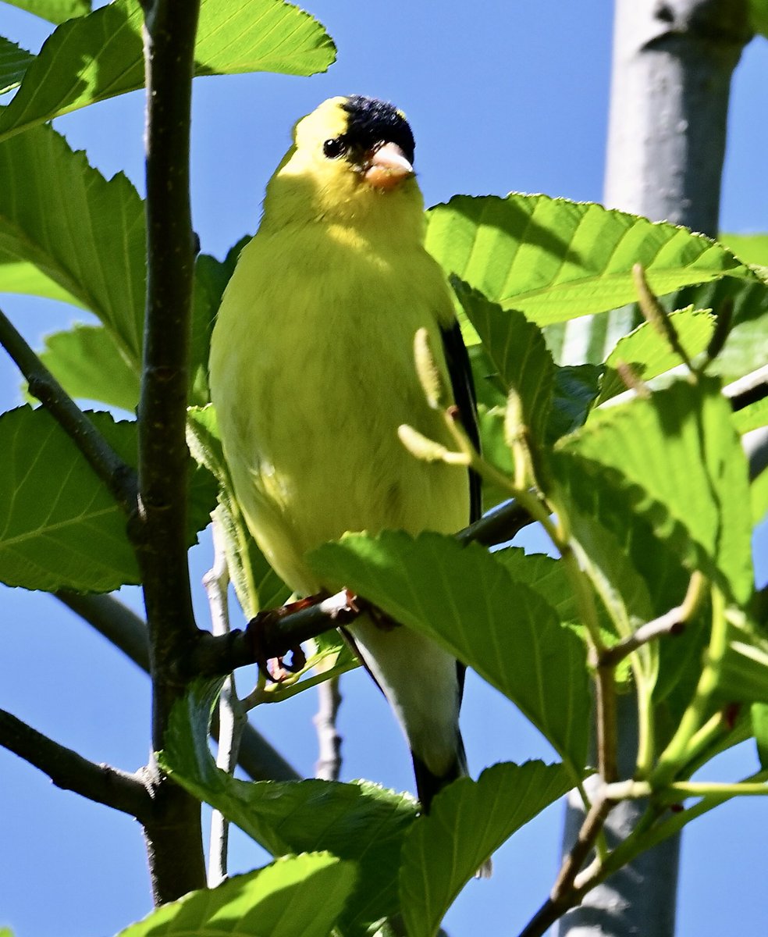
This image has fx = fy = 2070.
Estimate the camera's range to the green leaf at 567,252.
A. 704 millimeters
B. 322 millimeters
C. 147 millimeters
B
